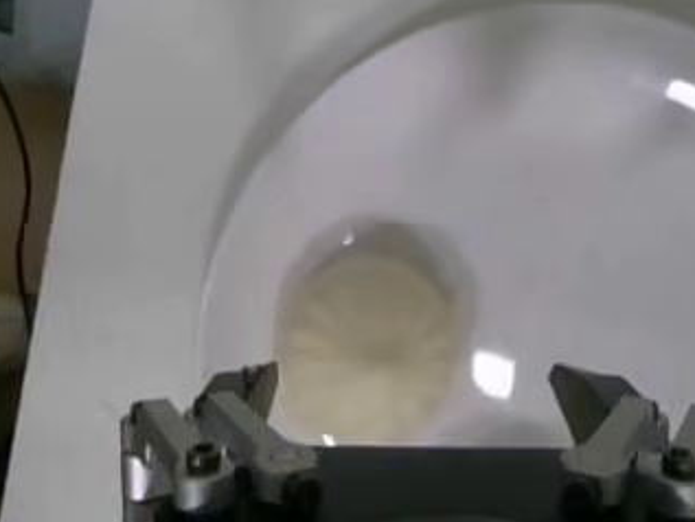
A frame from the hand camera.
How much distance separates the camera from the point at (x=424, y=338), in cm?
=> 31.8
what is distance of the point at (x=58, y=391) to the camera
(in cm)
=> 34.5
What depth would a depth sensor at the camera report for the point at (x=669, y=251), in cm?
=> 31.8
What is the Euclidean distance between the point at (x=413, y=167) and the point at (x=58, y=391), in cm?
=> 19.4
